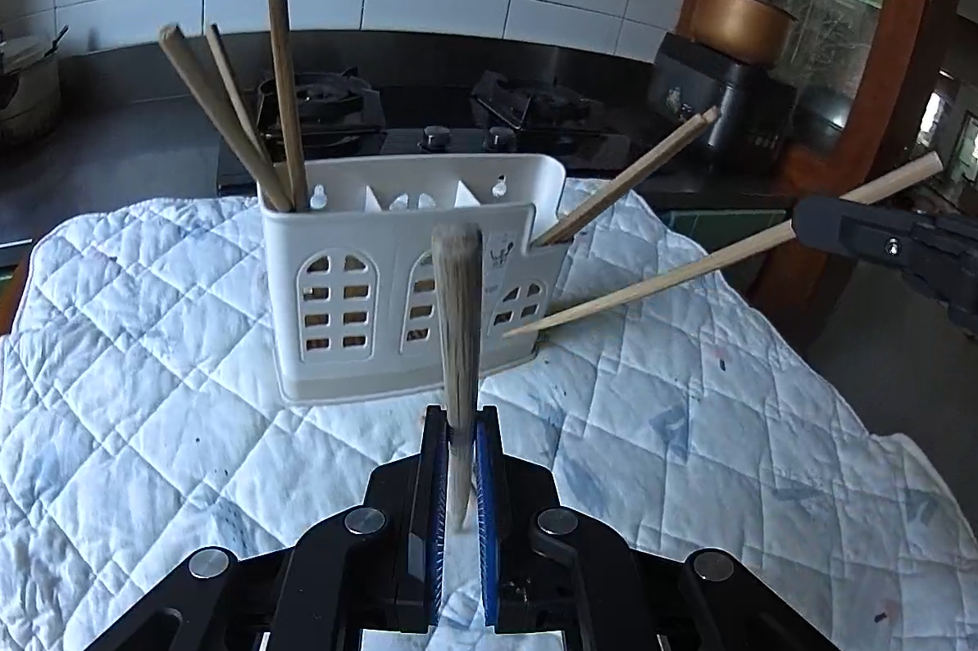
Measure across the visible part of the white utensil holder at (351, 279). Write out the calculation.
True size ≈ 15.2 cm
Edge pixels: (411, 156), (428, 387)
Size in the image = √((428 - 411)² + (387 - 156)²) = 232 px
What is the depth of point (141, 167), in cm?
58.5
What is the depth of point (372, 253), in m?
0.257
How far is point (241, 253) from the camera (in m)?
0.432
